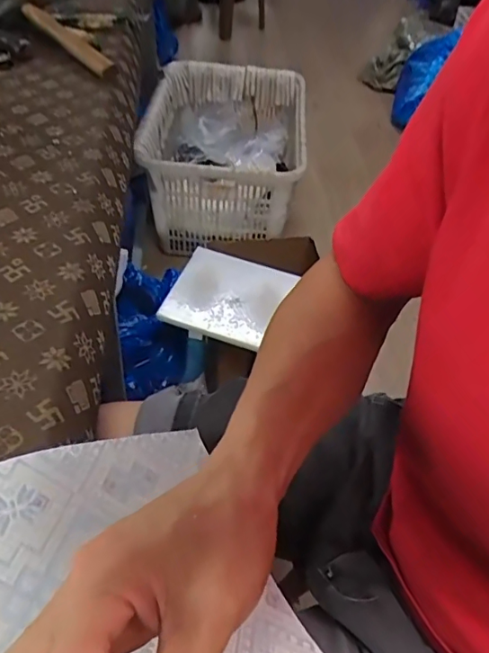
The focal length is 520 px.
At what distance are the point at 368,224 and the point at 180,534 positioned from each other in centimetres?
24.3

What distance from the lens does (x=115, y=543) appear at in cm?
20.3

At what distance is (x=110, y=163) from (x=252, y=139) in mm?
1348

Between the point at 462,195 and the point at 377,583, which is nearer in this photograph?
the point at 462,195

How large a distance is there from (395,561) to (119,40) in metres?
0.814

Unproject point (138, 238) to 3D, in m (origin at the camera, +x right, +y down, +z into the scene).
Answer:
(-0.317, -0.263, 1.549)

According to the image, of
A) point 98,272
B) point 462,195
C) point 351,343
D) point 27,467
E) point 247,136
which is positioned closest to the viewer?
point 462,195

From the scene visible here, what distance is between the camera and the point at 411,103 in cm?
216.0

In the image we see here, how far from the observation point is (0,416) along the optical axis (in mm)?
340

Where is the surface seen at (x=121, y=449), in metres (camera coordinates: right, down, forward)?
(-0.085, 0.085, 0.357)

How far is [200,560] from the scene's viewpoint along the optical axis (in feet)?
0.681

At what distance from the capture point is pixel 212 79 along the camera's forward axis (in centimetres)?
178.2

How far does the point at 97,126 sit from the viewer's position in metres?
0.611

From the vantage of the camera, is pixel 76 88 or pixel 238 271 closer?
pixel 76 88

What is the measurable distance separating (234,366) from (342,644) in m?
0.645

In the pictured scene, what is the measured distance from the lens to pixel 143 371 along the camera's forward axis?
3.426 ft

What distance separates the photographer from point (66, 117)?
0.622 metres

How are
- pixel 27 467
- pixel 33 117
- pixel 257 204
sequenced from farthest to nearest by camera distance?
1. pixel 257 204
2. pixel 33 117
3. pixel 27 467

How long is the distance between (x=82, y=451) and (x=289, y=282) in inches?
28.46

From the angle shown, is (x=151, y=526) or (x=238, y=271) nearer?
(x=151, y=526)

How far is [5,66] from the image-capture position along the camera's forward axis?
0.700 meters

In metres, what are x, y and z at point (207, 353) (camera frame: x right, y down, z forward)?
(-0.084, 0.062, 1.163)
